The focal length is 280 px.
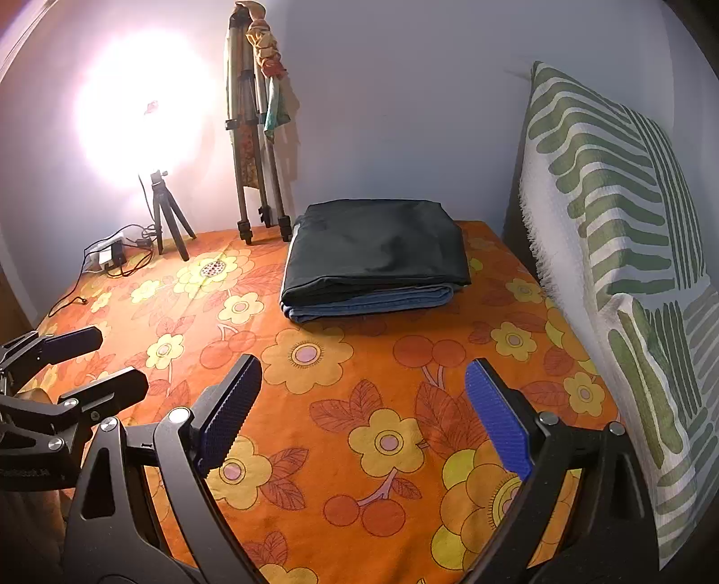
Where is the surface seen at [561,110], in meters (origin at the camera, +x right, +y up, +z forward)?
(0.370, 0.325, 0.330)

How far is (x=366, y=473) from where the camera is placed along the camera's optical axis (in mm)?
199

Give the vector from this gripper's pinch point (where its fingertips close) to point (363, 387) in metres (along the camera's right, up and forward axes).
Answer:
(0.001, -0.066, 0.142)

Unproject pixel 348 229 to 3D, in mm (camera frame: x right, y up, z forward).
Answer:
(-19, 88, 414)

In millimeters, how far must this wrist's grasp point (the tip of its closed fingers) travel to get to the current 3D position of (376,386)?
158

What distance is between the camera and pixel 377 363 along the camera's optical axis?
0.30 m

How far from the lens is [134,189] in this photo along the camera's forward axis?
0.50 meters

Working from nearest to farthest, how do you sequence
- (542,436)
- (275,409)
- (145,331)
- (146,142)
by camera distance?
(542,436), (275,409), (145,331), (146,142)

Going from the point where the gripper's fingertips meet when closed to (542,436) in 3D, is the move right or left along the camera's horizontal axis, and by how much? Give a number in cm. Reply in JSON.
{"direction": "right", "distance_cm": 5.3}

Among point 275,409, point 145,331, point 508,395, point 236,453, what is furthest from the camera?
point 145,331

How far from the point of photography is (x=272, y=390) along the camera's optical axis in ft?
0.88

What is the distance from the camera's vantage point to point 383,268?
333mm

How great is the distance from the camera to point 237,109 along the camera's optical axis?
1.259 ft

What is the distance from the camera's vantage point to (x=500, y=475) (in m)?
0.18

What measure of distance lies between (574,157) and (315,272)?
474mm

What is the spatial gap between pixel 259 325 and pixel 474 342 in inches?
10.68

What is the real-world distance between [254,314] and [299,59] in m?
0.47

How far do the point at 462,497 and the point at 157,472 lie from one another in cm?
28.6

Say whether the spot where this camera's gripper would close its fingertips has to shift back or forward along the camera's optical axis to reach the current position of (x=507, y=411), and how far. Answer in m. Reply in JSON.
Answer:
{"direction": "back", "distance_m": 0.054}

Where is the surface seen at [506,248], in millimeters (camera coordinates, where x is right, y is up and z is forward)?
(291, 78, 499)

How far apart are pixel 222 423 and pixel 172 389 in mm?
265

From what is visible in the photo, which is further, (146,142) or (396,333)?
(146,142)

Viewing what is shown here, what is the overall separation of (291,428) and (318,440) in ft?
0.10

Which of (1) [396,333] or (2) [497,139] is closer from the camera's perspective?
(1) [396,333]

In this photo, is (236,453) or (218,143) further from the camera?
(218,143)

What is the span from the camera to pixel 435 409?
0.25 m

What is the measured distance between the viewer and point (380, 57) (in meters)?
0.39
